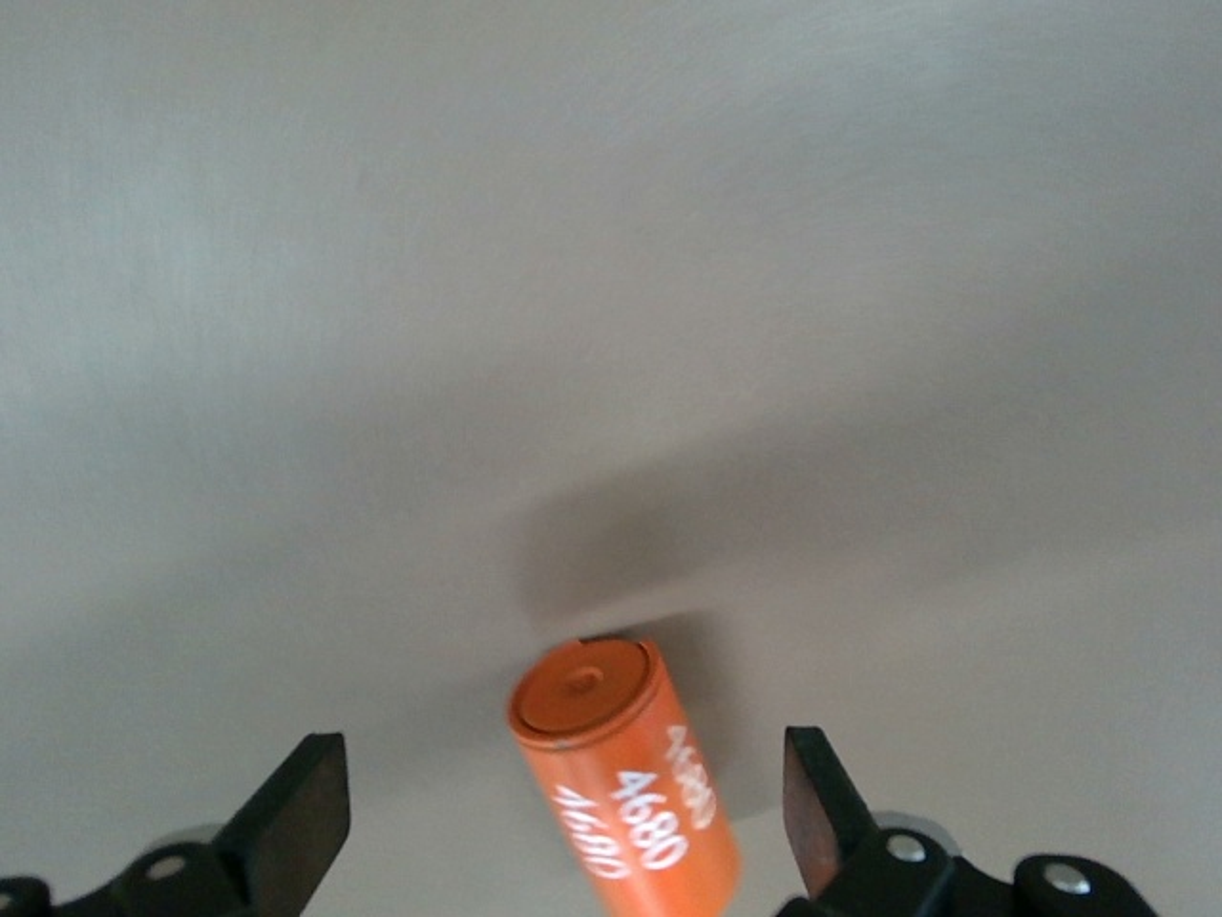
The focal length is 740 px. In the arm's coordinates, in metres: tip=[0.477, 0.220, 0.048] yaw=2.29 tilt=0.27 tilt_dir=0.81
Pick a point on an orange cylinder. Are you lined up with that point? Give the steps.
Orange cylinder: pixel (600, 726)
Spot straight below the gripper: (576, 606)
Gap right in the image ~ 0.007 m
Gap up in the image ~ -0.014 m
Image right, in the arm's axes = (cos(yaw), sin(yaw)) = (cos(2.29), sin(2.29)) = (-0.659, 0.752)
Image up, in the arm's axes = (-sin(yaw), cos(yaw)) = (-0.752, -0.659)
Move = gap right * image right + gap up * image up = 0.007 * (-0.659, 0.752) + (-0.014) * (-0.752, -0.659) = (0.006, 0.014) m
Goal = tip + move = (0.477, 0.220) + (0.006, 0.014) = (0.483, 0.234) m
Length of the move = sqrt(0.006**2 + 0.014**2) = 0.015 m
Lined up (within 0.02 m)? 0.015 < 0.02, so yes
